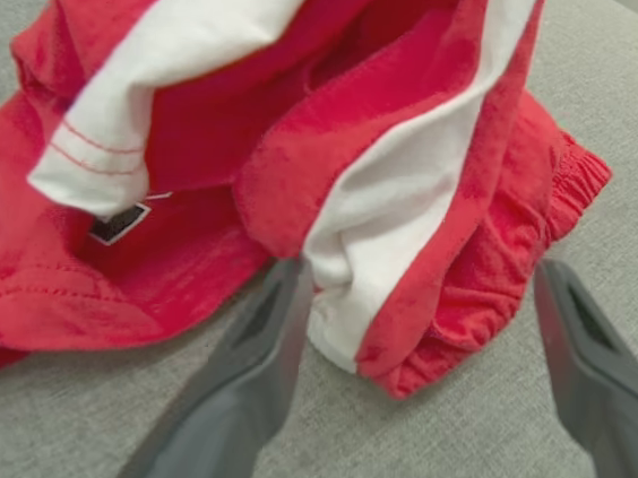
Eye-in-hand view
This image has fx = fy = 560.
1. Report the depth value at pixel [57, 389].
Pixel [57, 389] sits about 14.2 centimetres away.
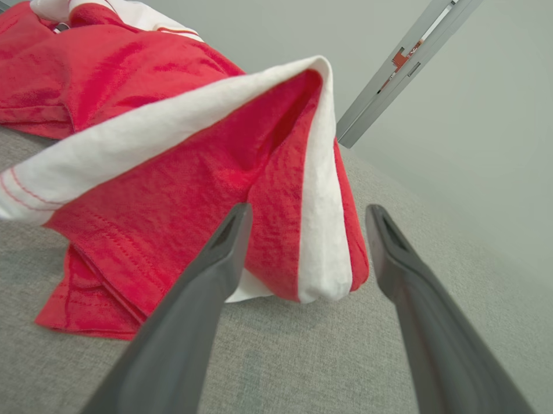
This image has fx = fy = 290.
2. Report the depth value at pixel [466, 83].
Pixel [466, 83] sits about 58.9 centimetres away.
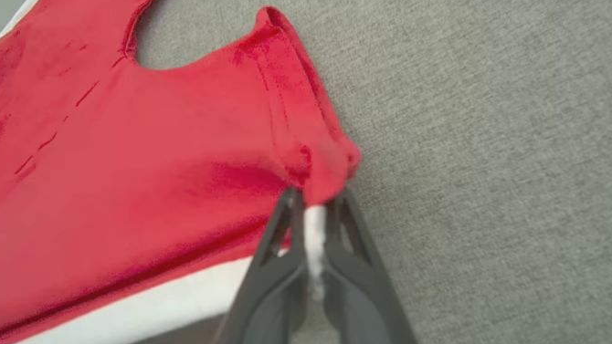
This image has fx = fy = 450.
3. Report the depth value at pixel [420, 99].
Pixel [420, 99] sits about 15.7 centimetres away.
